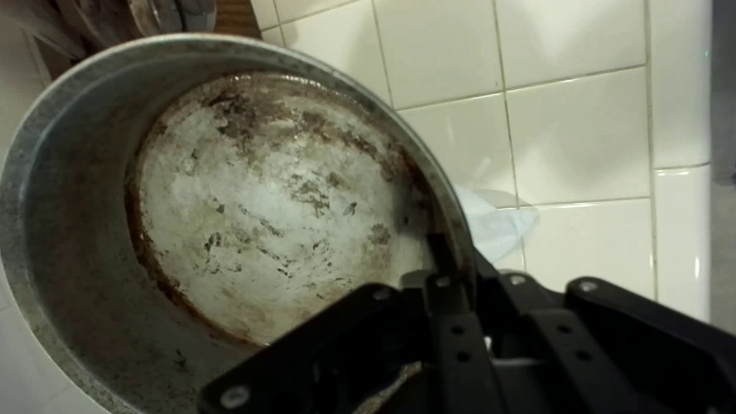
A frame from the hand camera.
is the spot at pixel column 564, row 304 more distant from the lens than the pan located at column 272, row 201

no

Which is closest to the camera between the spot at pixel column 53, row 237 and the spot at pixel column 367, row 303?

the spot at pixel column 367, row 303

Please determine how far apart the spot at pixel column 367, row 303 and the pan located at column 272, row 201 are.

9.7 cm

Which is nearer to us in this shot, the spot at pixel column 464, row 287 or the spot at pixel column 241, row 334?

the spot at pixel column 464, row 287

Tell me how far into the scene the spot at pixel column 117, row 263 sits, measured from the camera.

19.6 cm

What's the camera depth reading for the spot at pixel column 152, row 221?

20.1 cm

